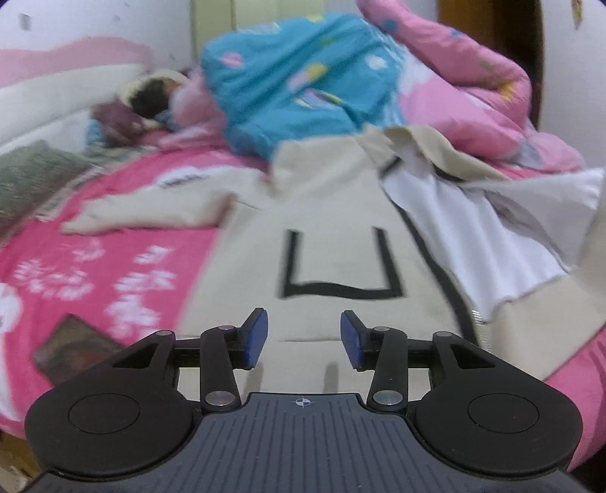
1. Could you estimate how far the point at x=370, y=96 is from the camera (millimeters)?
627 millimeters.
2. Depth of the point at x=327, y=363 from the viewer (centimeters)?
19.7 centimeters.
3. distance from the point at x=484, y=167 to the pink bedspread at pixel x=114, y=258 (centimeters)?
63.1 centimeters.
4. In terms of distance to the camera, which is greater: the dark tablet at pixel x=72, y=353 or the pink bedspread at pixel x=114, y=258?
The pink bedspread.
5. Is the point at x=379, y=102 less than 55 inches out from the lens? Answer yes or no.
Yes.
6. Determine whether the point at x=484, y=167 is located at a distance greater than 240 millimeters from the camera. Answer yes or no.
Yes.
